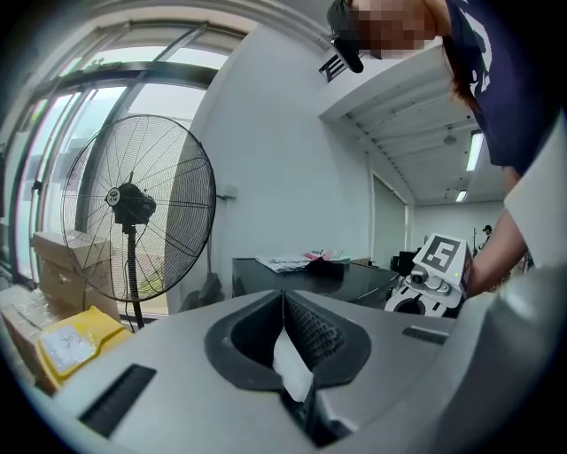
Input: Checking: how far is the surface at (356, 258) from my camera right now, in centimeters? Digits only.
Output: 173.3
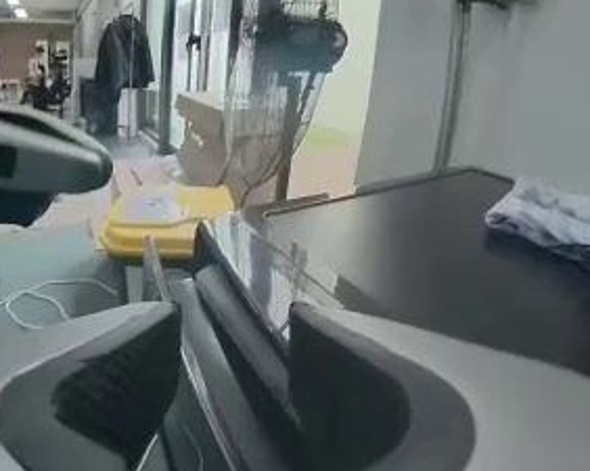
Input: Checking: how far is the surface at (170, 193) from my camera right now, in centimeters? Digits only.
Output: 101.8
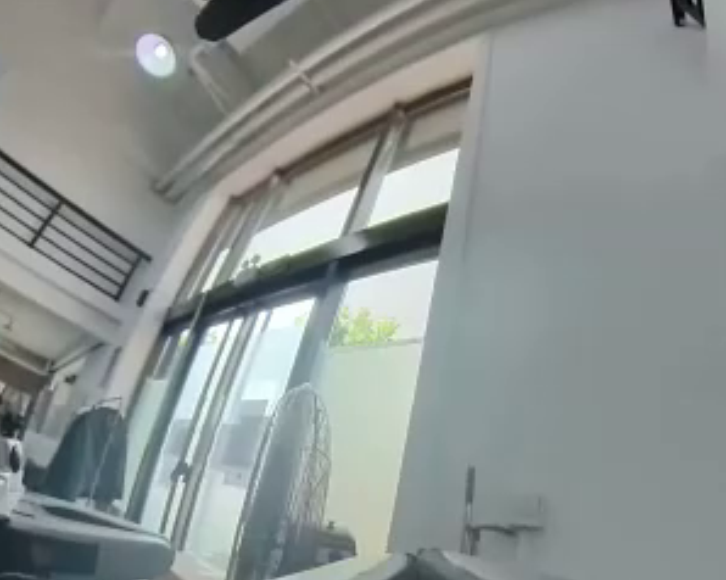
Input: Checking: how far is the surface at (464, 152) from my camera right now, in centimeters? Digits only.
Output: 188.6
